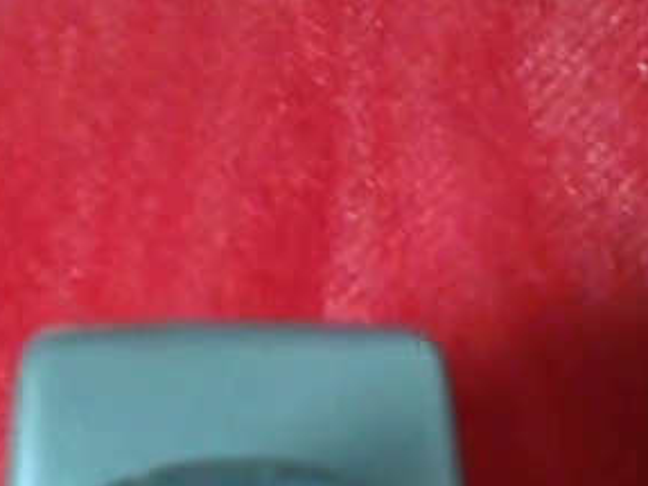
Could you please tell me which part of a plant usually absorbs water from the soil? The roots
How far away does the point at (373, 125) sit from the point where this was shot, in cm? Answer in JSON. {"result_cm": 22.8}
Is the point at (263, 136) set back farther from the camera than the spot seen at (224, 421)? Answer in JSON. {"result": true}
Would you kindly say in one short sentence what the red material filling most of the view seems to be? It appears to be a piece of fabric.
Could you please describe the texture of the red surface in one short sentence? It looks soft and fuzzy, with short fibres.
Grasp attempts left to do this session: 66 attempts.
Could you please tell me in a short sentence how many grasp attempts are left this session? There are 66 attempts left this session.
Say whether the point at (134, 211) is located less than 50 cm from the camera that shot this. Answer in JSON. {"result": true}
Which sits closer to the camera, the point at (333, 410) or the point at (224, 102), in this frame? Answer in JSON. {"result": "point at (333, 410)"}
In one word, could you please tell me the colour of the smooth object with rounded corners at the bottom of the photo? Teal
